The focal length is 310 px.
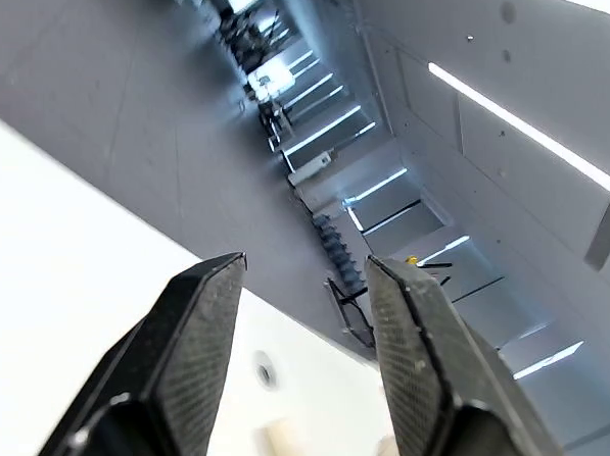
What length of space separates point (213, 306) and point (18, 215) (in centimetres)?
27.7

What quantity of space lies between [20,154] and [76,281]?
13.0 cm

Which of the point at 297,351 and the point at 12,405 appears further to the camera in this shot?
the point at 297,351

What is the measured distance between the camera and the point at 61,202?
301 millimetres

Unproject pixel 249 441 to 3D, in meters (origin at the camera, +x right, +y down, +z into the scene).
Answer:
(-0.060, 0.233, 0.326)

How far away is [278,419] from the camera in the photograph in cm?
39.1

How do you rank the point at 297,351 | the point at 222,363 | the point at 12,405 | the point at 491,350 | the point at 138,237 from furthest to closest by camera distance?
1. the point at 297,351
2. the point at 138,237
3. the point at 12,405
4. the point at 222,363
5. the point at 491,350

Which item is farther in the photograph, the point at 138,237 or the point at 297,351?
the point at 297,351

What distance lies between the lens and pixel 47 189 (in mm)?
295

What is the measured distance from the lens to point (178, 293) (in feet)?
0.22

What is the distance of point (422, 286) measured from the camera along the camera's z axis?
0.222 feet

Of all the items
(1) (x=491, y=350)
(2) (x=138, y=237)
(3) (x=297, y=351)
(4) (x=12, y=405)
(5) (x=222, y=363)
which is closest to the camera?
(1) (x=491, y=350)

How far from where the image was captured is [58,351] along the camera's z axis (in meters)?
0.22

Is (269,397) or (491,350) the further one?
(269,397)

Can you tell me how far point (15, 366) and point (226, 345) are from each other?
202mm

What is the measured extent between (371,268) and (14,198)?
1.021 ft

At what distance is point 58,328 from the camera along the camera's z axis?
231 millimetres

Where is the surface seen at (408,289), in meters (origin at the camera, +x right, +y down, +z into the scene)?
(0.023, 0.014, 0.067)

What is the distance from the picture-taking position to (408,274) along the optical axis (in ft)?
0.24

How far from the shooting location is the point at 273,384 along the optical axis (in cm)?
43.5

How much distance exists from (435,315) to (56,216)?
33.9 cm

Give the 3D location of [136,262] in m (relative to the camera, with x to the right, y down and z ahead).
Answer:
(-0.184, 0.038, 0.341)

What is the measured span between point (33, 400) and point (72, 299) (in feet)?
0.27
